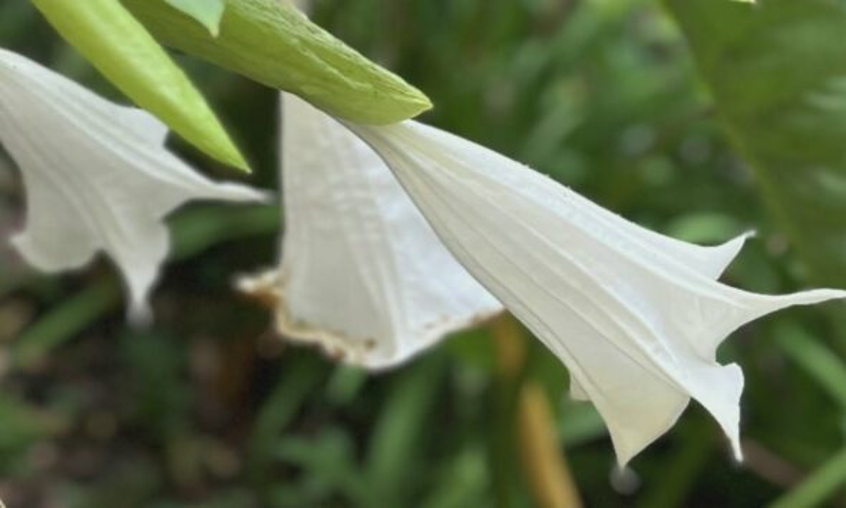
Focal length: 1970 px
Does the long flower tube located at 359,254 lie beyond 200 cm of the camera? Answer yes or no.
No.
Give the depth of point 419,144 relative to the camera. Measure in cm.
68.9 cm.
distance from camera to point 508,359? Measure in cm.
100.7 cm.
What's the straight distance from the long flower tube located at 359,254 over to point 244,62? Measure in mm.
171 mm.
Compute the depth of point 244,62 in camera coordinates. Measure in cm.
66.8 cm.
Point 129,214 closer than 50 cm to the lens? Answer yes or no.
No.
